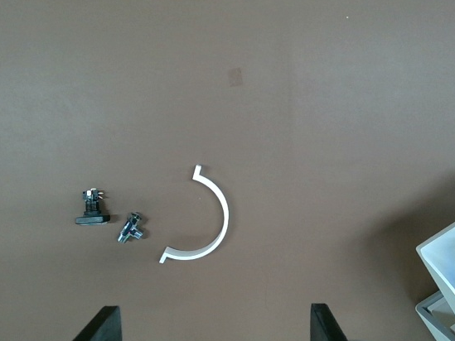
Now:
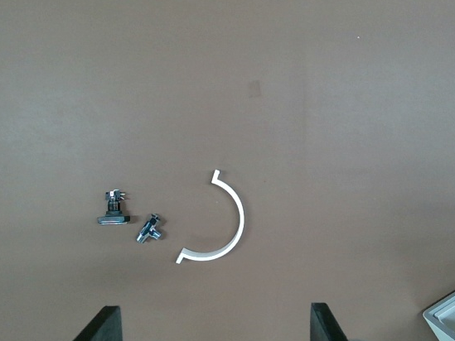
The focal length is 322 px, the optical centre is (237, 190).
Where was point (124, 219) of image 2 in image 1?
[103, 219]
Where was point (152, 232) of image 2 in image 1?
[133, 231]
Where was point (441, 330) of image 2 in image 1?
[433, 326]
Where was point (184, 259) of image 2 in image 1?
[167, 258]
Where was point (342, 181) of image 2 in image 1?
[331, 174]
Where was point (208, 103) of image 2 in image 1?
[186, 94]
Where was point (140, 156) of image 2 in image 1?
[117, 153]
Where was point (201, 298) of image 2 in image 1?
[187, 297]
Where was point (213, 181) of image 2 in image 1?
[194, 177]
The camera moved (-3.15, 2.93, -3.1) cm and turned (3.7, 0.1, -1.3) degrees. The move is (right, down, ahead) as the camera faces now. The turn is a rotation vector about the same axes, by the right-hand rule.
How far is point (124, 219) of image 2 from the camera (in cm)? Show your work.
Same point in image 1: (103, 219)
Lens distortion: small
With the camera's turn undone = (103, 219) rotated by (-3.7, -0.1, 1.3) degrees = (100, 237)
Disparity in x = 100 − 124 = -24 px
Pixels from centre = 100 − 237 = -137 px
Depth = (focal length × move right − pixels from centre × move ahead) ÷ disparity = (322 × (-3.15) − (-137) × (-3.1)) ÷ (-24) = (-1014.3 − 424.7) ÷ (-24) = -1439 ÷ (-24) = 60.0 cm
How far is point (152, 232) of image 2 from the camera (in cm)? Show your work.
Same point in image 1: (133, 231)
Lens distortion: small
With the camera's turn undone = (133, 231) rotated by (-3.7, -0.1, 1.3) degrees = (130, 250)
Disparity in x = 130 − 152 = -22 px
Pixels from centre = 130 − 237 = -107 px
Depth = (focal length × move right − pixels from centre × move ahead) ÷ disparity = (322 × (-3.15) − (-107) × (-3.1)) ÷ (-22) = (-1014.3 − 331.7) ÷ (-22) = -1346 ÷ (-22) = 61.2 cm
